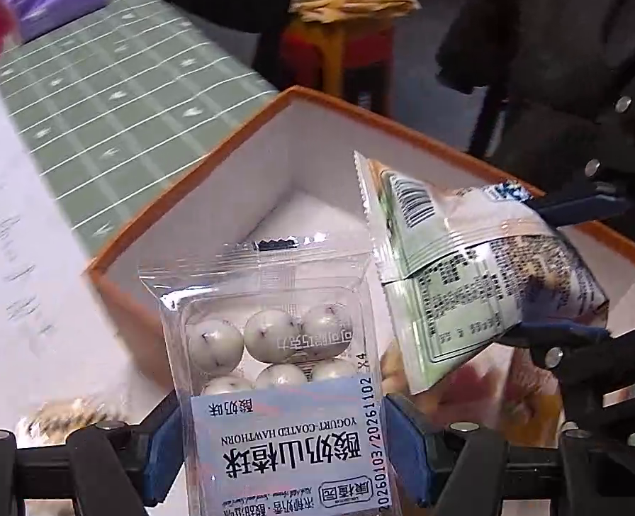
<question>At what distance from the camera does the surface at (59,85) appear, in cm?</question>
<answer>about 58.3 cm</answer>
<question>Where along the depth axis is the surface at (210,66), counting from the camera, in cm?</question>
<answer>about 60.1 cm</answer>
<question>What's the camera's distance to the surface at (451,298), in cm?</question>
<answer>about 18.4 cm</answer>
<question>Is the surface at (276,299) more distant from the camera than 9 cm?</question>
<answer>yes</answer>
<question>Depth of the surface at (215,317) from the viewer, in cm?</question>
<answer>about 14.9 cm</answer>
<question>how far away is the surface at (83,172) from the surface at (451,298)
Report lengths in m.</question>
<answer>about 0.424 m</answer>
